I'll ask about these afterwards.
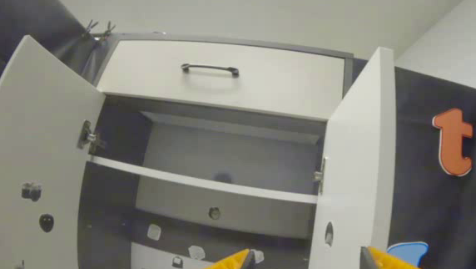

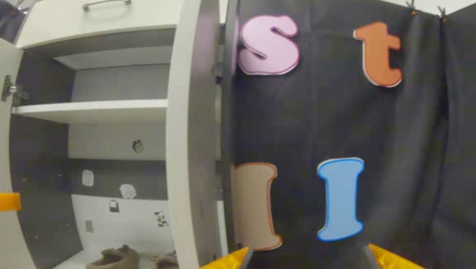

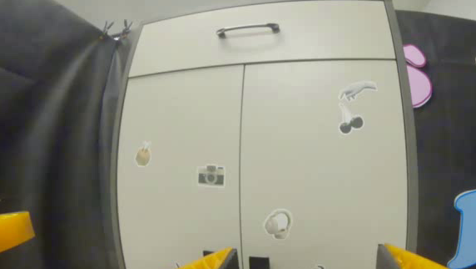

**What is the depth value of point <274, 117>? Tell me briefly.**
Somewhere near 1.3 feet.

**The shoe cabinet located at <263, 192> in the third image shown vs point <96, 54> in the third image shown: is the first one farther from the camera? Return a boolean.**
false

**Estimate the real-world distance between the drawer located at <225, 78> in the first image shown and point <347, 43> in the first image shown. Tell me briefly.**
approx 8.4 feet

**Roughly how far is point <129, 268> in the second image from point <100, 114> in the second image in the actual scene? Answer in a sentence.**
It's about 1.4 feet.

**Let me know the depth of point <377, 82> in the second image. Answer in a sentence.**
The depth is 2.5 feet.

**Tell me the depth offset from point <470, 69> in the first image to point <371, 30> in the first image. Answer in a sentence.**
That's about 3.3 feet.

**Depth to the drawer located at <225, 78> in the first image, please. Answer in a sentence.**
I'd say 1.6 feet.

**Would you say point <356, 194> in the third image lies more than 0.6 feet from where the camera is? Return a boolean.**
true

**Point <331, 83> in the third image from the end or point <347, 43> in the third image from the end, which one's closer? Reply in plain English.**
Should be point <331, 83> in the third image from the end.

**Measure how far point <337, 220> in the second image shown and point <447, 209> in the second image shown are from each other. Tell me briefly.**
About 1.3 feet.

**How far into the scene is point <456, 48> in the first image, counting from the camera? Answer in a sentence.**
The camera is 4.9 feet from point <456, 48> in the first image.

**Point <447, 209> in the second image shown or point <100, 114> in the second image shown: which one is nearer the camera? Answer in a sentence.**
Point <100, 114> in the second image shown is the nearer one.

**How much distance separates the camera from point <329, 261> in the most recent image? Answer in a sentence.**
I'd estimate 1.1 feet.

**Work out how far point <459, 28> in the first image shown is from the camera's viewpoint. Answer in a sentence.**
I'd estimate 4.9 feet.

